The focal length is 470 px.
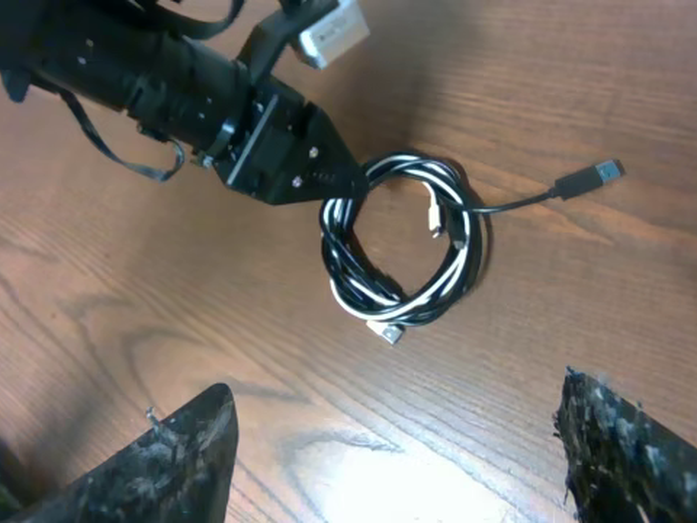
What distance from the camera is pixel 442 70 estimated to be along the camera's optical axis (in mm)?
387

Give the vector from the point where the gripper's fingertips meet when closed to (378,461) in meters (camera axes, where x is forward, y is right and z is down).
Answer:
(0.236, 0.014, 0.106)

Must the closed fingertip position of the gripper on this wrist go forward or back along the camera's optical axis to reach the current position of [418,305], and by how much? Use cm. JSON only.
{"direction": "forward", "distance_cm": 23.0}

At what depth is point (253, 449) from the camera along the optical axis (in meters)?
0.379

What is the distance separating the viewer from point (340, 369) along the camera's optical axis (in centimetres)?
36.1

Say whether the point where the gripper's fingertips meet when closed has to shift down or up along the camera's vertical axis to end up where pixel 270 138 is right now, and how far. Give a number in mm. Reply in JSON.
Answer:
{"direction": "up", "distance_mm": 105}

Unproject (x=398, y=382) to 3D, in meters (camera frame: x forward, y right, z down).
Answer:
(0.337, 0.037, 0.087)

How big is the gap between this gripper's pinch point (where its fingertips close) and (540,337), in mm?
238

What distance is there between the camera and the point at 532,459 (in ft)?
0.936

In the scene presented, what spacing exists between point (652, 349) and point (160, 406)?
0.394m

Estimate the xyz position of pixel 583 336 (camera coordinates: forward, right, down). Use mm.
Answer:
(289, 150, 48)

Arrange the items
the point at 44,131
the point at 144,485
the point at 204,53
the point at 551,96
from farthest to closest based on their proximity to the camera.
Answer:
the point at 44,131, the point at 551,96, the point at 204,53, the point at 144,485

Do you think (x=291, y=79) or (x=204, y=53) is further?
(x=291, y=79)

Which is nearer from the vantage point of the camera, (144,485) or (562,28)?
(144,485)

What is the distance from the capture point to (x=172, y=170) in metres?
0.474

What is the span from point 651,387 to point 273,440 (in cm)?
26.8

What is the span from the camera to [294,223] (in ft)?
1.366

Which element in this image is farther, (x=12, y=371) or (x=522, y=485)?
(x=12, y=371)

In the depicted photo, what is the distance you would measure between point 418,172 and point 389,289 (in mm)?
93

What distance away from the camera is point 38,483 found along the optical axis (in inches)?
18.92

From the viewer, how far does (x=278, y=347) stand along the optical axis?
1.286ft

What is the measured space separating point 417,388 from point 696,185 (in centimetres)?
22.6

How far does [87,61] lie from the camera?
0.231m

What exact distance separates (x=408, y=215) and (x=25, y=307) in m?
0.464

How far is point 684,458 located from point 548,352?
9.94 inches

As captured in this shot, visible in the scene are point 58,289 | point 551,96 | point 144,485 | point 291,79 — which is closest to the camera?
point 144,485

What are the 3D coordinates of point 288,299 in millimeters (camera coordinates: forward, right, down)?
(399, -49, 32)
